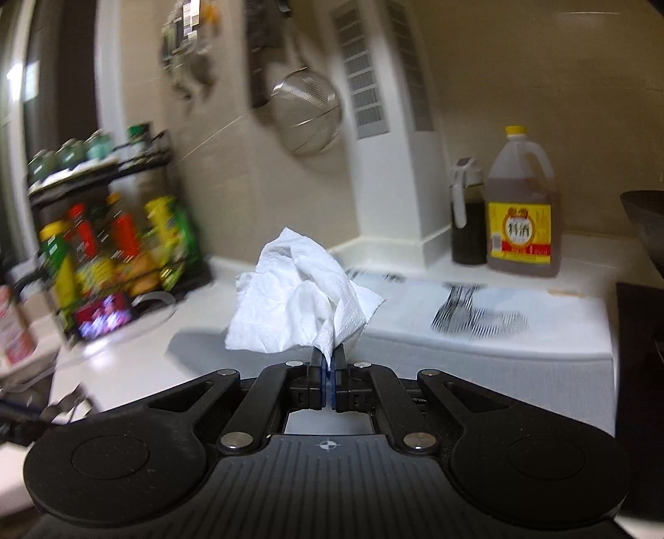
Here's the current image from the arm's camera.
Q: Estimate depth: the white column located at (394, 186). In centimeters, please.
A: 57.3 centimeters.
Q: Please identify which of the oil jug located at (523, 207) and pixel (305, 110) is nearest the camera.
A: The oil jug located at (523, 207).
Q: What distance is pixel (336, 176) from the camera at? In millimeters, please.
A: 608 millimeters.
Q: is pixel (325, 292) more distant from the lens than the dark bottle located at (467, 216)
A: No.
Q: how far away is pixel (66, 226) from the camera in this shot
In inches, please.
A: 20.6 inches.
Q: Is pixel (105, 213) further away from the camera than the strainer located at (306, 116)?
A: Yes.
